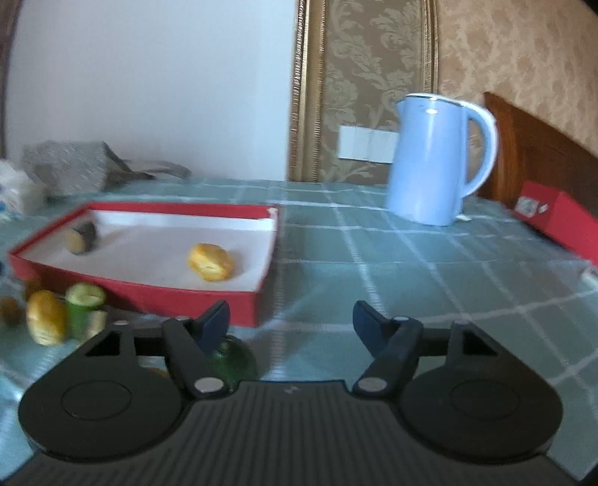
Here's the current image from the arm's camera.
**Question:** Given the spot at (117, 33) and the spot at (406, 185), return the one farther from the camera.
**Answer:** spot at (117, 33)

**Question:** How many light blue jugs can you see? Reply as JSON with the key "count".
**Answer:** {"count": 1}

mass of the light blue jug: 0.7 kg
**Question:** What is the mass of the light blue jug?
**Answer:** The light blue jug has a mass of 0.7 kg.

**Question:** From the camera's point of view, is the spot at (215, 51) more than 1 m away? Return a boolean.
**Answer:** False

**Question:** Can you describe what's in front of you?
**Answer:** Beyond my black gripper, a light blue jug and a shallow red-rimmed box with a white inside sit on a blue-green checked cloth, with several small yellow and green items in and around the box.

**Question:** Going by depth from the camera, is the box located at (150, 290) the nearer one relative to the blue kettle located at (435, 161)? Return a boolean.
**Answer:** True

**Question:** Given 1.3 m, is the spot at (268, 98) nearer the camera than that? Return a boolean.
**Answer:** True

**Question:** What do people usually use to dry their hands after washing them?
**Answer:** A towel.

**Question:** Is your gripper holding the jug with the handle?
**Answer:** No, it isn't.

